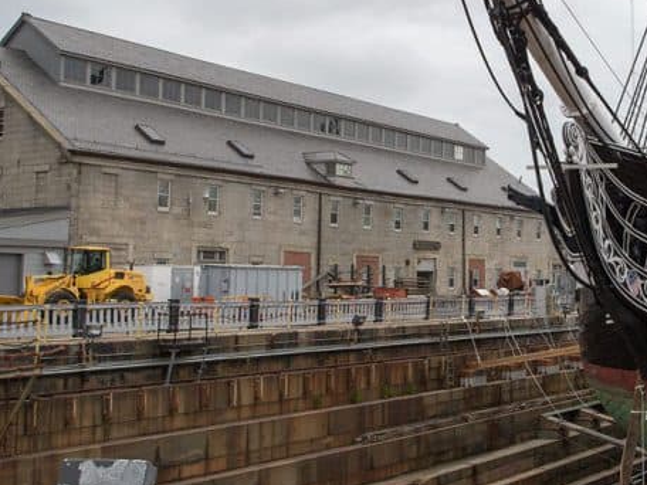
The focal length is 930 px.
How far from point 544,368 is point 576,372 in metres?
2.32

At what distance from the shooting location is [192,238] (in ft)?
118

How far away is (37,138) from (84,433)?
1939 centimetres

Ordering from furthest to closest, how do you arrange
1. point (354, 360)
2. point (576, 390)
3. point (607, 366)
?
point (576, 390), point (354, 360), point (607, 366)

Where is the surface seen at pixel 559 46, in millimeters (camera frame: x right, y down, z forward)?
(3873, -3229, 14793)

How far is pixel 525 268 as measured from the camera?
54.1m

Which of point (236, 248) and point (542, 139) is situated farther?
point (236, 248)

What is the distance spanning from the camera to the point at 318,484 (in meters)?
19.7

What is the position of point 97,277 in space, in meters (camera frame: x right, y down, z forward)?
(-5.66, 0.84, 24.91)

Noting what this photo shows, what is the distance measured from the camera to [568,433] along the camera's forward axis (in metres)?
25.3

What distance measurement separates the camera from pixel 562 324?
3739 cm

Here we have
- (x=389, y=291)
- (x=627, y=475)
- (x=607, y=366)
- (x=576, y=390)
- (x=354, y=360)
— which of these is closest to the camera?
(x=627, y=475)

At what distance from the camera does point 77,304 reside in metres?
18.8

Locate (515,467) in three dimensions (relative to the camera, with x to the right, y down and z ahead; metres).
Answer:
(4.89, 5.70, 23.62)

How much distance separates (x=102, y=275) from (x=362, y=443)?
824 centimetres

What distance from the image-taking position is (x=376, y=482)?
69.2 ft

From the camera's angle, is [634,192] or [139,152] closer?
[634,192]

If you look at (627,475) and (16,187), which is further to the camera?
(16,187)

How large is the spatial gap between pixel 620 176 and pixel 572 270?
1886 mm

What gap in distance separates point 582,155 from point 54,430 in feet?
32.9

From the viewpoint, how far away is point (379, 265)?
44.6 m

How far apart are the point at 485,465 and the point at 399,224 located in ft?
79.9

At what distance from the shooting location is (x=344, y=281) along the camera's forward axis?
4178 cm
